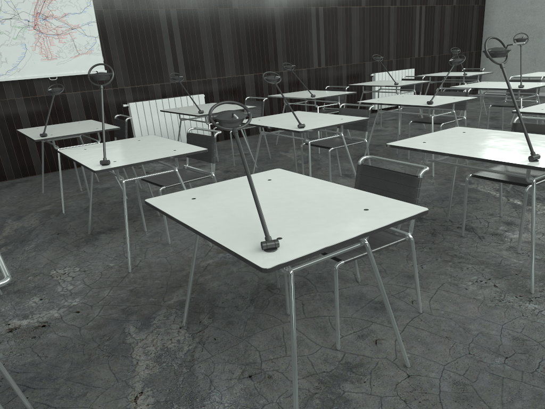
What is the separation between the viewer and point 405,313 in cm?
222

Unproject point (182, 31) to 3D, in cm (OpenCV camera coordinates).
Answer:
(-117, -225, 614)

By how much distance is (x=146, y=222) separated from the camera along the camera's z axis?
12.0ft

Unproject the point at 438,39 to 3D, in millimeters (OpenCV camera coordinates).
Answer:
(3194, -3174, 9094)

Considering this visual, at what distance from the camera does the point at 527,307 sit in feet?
7.21

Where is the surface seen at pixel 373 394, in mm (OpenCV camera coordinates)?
(372, 702, 1741)

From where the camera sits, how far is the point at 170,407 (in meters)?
1.75

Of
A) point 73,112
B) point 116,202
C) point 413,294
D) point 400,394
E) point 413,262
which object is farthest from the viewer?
point 73,112

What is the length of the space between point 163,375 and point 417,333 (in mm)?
1098

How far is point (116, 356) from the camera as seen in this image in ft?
6.77

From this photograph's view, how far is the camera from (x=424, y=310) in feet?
7.34

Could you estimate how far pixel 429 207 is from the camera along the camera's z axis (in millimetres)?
3571

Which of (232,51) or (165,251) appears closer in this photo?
(165,251)

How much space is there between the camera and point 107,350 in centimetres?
211

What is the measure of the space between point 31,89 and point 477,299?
5.05 m

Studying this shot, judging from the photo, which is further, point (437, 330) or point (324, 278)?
point (324, 278)

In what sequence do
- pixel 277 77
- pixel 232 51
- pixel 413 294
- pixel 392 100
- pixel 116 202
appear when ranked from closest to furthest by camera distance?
pixel 413 294, pixel 277 77, pixel 116 202, pixel 392 100, pixel 232 51

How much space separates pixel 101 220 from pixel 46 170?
2.23 metres

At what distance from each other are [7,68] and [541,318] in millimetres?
5341

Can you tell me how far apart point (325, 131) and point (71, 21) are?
3346mm

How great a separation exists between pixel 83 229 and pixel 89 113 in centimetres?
255

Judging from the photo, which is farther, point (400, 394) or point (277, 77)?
point (277, 77)

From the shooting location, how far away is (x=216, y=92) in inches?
260
